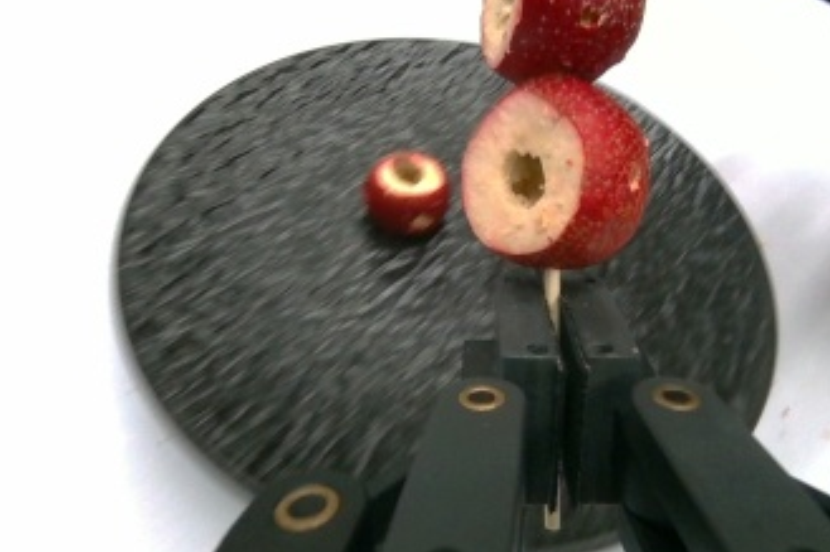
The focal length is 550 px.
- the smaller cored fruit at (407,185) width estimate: 3 cm.
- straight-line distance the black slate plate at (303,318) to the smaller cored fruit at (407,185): 5 cm.
